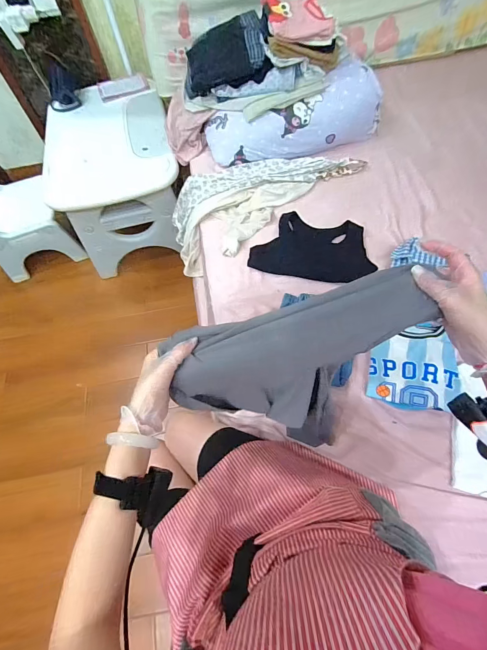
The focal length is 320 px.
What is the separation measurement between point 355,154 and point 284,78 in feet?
1.03

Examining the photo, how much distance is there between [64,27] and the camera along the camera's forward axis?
130.3 cm

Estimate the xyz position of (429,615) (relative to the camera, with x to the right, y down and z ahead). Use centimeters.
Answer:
(14.5, 22.7, 25.3)

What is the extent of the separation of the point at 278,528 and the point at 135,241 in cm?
122.6

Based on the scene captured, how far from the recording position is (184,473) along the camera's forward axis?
687 mm

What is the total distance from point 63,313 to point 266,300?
1.11 m

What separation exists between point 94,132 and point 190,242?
66.7 cm

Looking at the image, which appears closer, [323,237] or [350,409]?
[350,409]

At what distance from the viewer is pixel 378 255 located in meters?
0.86

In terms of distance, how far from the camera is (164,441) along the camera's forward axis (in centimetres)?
71.3

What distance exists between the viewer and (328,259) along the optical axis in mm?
888

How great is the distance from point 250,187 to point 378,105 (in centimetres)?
48.9

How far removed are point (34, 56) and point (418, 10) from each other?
150.5 centimetres

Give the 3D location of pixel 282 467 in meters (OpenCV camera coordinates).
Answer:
(0.070, 0.258, 0.585)

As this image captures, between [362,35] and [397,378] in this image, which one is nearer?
[397,378]

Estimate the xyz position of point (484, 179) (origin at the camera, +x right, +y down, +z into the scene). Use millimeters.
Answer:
(735, -443, 985)

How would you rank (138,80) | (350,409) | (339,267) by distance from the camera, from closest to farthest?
(350,409) → (339,267) → (138,80)

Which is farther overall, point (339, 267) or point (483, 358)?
point (339, 267)

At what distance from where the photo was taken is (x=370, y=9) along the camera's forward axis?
115.8cm

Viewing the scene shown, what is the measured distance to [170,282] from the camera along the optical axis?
4.646ft

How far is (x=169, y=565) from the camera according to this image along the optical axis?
1.792 feet

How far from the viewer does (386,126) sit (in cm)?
119.2

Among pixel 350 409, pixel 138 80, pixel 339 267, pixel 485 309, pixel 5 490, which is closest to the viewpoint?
pixel 485 309
